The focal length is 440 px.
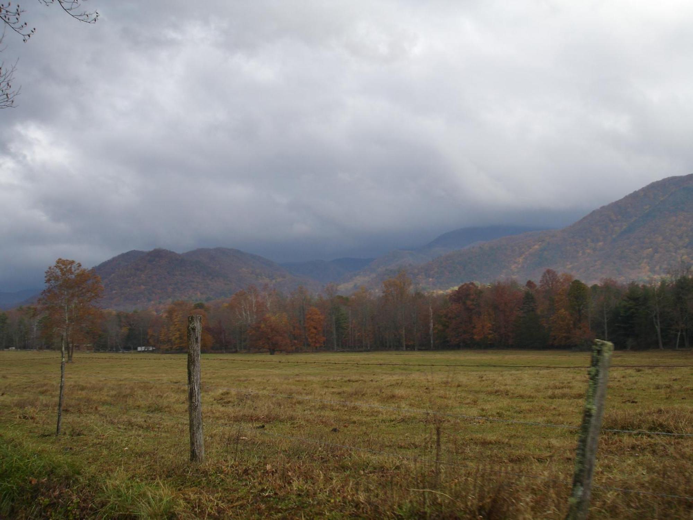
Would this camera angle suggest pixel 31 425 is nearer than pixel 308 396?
Yes

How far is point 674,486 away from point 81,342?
65.2 meters

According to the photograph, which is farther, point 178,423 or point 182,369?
point 182,369

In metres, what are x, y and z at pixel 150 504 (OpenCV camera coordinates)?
(-2.58, 3.22, 5.75)

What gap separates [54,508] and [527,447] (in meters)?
9.09

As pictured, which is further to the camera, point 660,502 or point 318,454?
point 318,454

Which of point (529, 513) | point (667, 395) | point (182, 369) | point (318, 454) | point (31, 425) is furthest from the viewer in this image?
point (182, 369)

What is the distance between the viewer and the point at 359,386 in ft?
80.2

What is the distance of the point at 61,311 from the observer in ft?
186

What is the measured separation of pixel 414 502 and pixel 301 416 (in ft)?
31.2

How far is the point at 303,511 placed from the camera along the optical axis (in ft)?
18.2

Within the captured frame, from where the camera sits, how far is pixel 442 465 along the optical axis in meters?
6.62

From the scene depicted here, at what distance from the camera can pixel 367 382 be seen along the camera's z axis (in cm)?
2620

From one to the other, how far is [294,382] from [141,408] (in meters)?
12.5

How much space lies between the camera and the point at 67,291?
5697cm

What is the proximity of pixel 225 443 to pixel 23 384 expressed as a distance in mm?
20998

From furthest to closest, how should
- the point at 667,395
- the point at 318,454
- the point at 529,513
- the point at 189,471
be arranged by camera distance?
1. the point at 667,395
2. the point at 318,454
3. the point at 189,471
4. the point at 529,513

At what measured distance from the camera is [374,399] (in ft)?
62.0

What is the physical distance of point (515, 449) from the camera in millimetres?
9828

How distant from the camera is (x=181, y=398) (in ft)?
60.5

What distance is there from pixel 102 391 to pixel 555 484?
20.5 metres

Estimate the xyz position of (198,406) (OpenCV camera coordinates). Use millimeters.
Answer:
(-2595, 2564, 7680)

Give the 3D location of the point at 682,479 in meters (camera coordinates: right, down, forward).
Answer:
(4.16, 2.73, 5.42)
